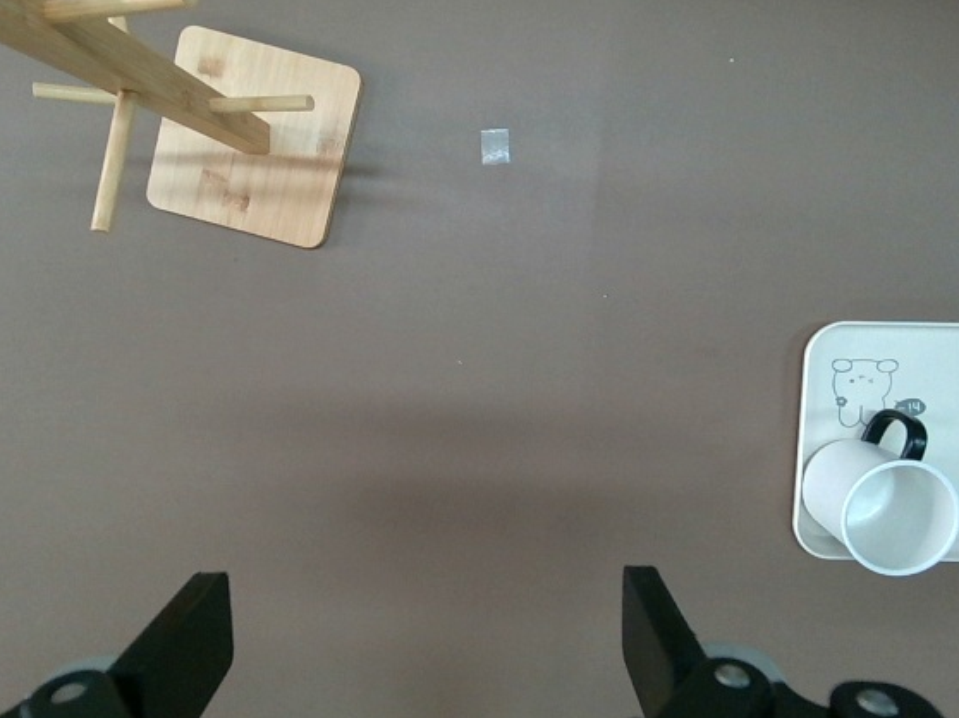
Question: Direction in the image for moving the tray at (946, 373) to the wooden block at (274, 196)? Answer up or down.
Answer: Up

Question: With the gripper fingers opening to 50 mm, is the cup narrow enough to fit between them?
Answer: No

Question: in the picture, is the cup down or up relative to the wooden block at (274, 196)?
Answer: Down

Question: Which horizontal direction does the wooden block at (274, 196) take toward the tray at (946, 373) in this image, right or left?
Answer: Right

Question: Toward which side of the image, left or right, must the cup move to be horizontally centred?
Answer: Left

